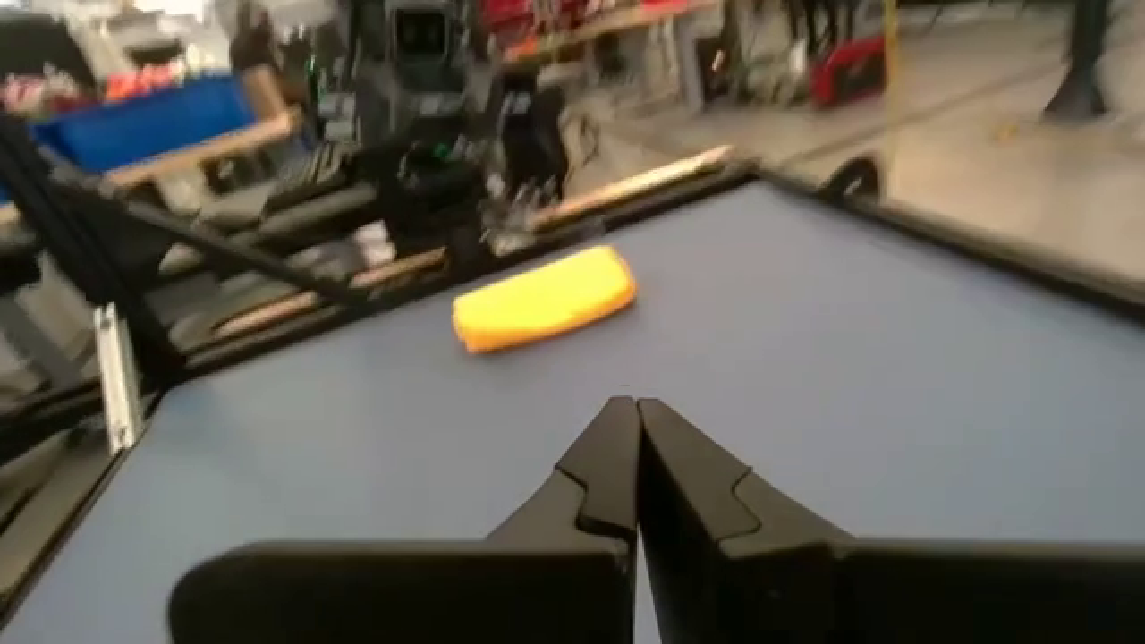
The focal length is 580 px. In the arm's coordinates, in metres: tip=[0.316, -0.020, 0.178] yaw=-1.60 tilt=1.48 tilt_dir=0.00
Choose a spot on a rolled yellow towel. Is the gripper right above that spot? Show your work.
Rolled yellow towel: pixel (544, 297)
Going straight down, the gripper lands: below the picture
Gap right in the picture ≈ -0.081 m
Gap up in the picture ≈ 0.422 m
Picture right, in the arm's axes = (cos(yaw), sin(yaw)) = (cos(-1.60), sin(-1.60)) = (-0.029, -1.000)
Picture up, in the arm's axes = (-sin(yaw), cos(yaw)) = (1.000, -0.029)
Move = gap right × picture right + gap up × picture up = -0.081 × (-0.029, -1.000) + 0.422 × (1.000, -0.029) = (0.424, 0.069) m
Target = tip + move = (0.316, -0.020) + (0.424, 0.069) = (0.740, 0.049) m
Distance to move = √(0.424² + 0.069²) = 0.430 m
Lined up (within 0.02 m)? 0.430 ≥ 0.02, so no
